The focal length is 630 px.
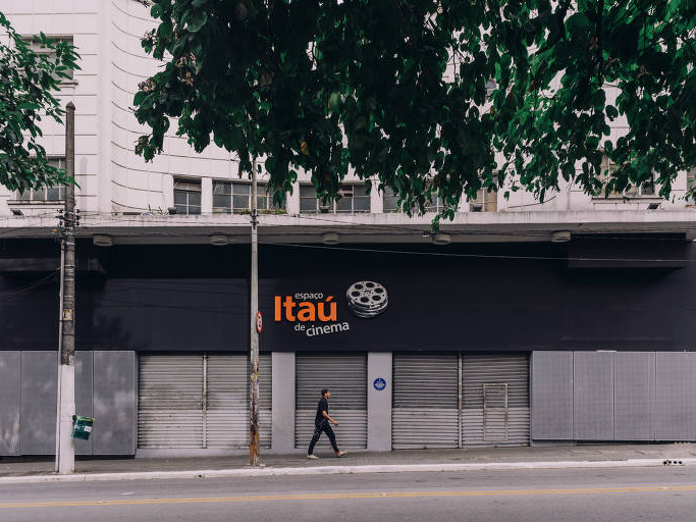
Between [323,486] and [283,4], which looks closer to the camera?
[283,4]

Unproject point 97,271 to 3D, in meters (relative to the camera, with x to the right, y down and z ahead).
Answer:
(-6.43, 0.27, 16.07)

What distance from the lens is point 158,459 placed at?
16.0 m

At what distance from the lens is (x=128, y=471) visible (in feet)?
45.9

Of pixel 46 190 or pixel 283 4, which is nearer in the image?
pixel 283 4

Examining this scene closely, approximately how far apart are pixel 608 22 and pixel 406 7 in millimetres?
1860

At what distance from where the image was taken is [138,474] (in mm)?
13261

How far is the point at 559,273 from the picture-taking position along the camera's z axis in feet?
54.5

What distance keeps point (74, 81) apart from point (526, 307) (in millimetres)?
12956

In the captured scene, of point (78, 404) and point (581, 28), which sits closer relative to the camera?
point (581, 28)

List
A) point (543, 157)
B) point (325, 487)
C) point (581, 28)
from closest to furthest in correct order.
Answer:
point (581, 28), point (543, 157), point (325, 487)

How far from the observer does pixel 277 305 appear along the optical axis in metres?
16.5

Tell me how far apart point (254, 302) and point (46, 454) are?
23.4ft

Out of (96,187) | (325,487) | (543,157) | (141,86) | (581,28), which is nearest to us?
(581,28)

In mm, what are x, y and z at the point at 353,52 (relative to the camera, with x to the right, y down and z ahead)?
(45, -1859, 5644)

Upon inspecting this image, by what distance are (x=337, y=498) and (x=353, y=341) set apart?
646 centimetres

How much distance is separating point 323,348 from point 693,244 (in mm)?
9994

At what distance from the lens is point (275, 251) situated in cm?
1675

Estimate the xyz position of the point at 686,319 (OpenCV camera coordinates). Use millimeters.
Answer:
(8712, 1510, 16535)

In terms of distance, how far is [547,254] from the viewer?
657 inches

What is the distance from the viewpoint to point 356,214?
1596 centimetres

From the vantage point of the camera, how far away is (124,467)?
48.0 ft

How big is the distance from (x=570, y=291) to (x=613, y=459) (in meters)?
4.33
